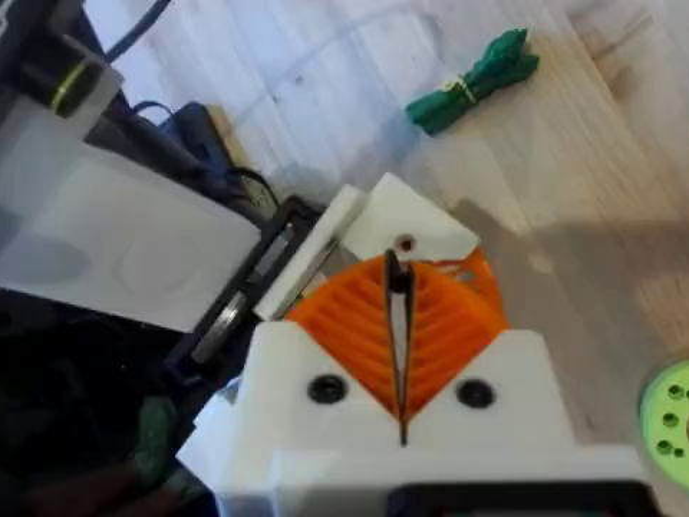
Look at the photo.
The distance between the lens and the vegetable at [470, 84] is 36.3 cm.
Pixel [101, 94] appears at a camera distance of 17.3 cm.
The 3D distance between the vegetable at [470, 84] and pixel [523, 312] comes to 17.1 cm.
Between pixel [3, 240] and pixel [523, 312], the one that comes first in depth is pixel [3, 240].
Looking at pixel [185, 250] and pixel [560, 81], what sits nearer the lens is pixel [185, 250].
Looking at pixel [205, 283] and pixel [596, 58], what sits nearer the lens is pixel [205, 283].
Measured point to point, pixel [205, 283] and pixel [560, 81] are 28.3 cm apart.
